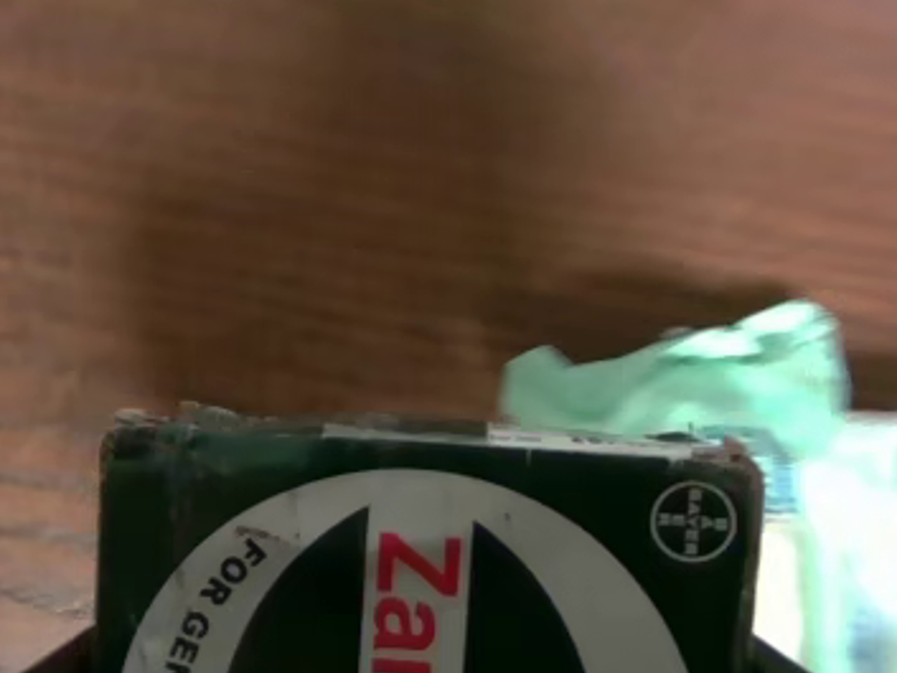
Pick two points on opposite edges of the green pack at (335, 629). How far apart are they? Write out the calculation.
Real span ≈ 5.9 cm
Edge pixels: (99, 622), (749, 642)
Span in pixels = √((749 − 99)² + (642 − 622)²) = 650 px
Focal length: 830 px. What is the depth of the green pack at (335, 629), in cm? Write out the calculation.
Depth = focal length × real span / span in pixels = 830 × 5.9 / 650 = 7.5 cm
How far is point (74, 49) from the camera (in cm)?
16.3
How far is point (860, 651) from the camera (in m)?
0.16
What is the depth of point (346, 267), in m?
0.17
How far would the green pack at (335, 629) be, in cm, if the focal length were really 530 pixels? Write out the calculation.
Depth = focal length × real span / span in pixels = 530 × 5.9 / 650 = 4.8 cm
